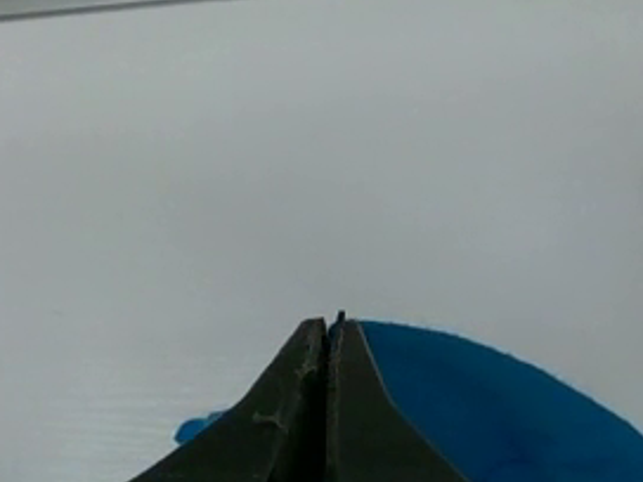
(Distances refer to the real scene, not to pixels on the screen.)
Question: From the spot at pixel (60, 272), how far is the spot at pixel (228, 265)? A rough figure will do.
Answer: approx. 107 mm

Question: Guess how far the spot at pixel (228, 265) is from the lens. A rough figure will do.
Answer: approx. 534 mm

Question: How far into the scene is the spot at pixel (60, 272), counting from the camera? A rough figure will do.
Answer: approx. 563 mm

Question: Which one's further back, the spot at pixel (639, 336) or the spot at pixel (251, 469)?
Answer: the spot at pixel (639, 336)

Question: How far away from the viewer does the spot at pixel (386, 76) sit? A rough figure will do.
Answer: approx. 554 mm

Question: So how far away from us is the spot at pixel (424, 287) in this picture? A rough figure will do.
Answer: approx. 497 mm

